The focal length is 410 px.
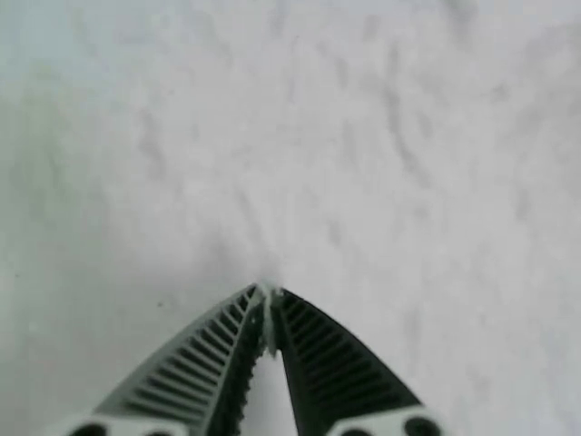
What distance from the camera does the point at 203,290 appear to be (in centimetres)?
14.6

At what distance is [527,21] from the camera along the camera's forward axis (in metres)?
0.14

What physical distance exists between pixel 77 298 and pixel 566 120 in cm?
18.0

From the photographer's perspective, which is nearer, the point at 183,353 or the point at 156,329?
the point at 183,353

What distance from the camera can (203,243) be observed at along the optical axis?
0.481 feet

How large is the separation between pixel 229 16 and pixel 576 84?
0.12 meters

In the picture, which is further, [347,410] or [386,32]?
[386,32]

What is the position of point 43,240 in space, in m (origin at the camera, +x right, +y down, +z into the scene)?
(-0.085, 0.010, 0.149)

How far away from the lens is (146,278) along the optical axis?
0.15 metres

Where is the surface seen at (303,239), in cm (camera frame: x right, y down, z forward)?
(0.8, 0.9, 14.5)

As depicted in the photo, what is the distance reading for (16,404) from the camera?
0.482 ft

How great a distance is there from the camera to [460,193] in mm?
144

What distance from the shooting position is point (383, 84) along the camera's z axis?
148mm

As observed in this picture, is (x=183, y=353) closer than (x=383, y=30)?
Yes

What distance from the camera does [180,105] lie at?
150 mm

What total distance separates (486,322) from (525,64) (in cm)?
8.9

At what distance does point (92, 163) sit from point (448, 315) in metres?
0.14

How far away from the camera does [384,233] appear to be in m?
0.14

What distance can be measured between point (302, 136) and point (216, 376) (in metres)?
0.09

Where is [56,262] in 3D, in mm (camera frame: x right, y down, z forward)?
(-80, 18, 148)

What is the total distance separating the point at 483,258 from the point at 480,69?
65mm
